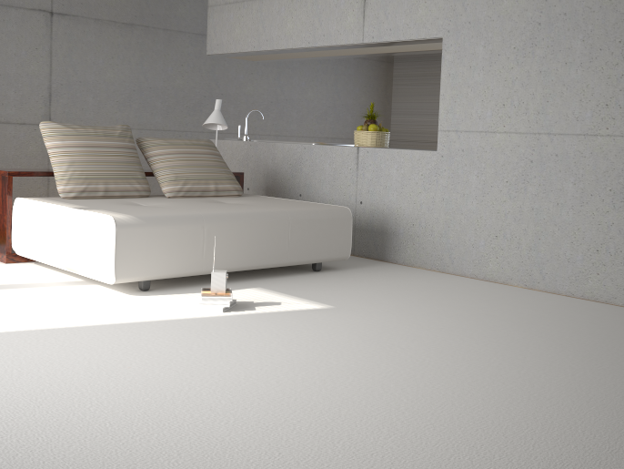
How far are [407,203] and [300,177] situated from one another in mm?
1448

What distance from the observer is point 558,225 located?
19.3ft

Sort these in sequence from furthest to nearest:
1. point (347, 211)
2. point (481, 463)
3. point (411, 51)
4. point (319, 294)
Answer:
point (411, 51) → point (347, 211) → point (319, 294) → point (481, 463)

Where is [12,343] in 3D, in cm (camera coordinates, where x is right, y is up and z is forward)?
(-147, -53, 409)

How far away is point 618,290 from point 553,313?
2.22 ft

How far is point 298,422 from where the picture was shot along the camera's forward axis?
310cm

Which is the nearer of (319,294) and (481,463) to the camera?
(481,463)

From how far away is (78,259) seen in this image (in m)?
5.55

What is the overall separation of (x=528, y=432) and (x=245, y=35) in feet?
21.1

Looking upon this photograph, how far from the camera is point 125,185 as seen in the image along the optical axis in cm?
662

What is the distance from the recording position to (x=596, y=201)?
5632 millimetres

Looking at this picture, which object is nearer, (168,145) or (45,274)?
(45,274)

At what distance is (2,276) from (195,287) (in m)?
1.39

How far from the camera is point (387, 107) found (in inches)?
492

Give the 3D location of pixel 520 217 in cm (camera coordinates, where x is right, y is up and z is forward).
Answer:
(161, 13, 612)

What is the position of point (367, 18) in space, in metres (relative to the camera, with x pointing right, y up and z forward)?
(0.50, 1.97, 7.23)

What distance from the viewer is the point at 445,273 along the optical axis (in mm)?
6670

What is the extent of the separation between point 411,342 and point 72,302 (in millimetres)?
2144

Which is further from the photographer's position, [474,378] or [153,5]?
[153,5]

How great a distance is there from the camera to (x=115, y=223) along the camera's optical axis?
522 cm

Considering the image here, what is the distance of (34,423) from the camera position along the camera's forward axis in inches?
119

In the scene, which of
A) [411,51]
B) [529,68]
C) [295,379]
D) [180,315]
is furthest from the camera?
[411,51]

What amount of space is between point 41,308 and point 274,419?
91.2 inches
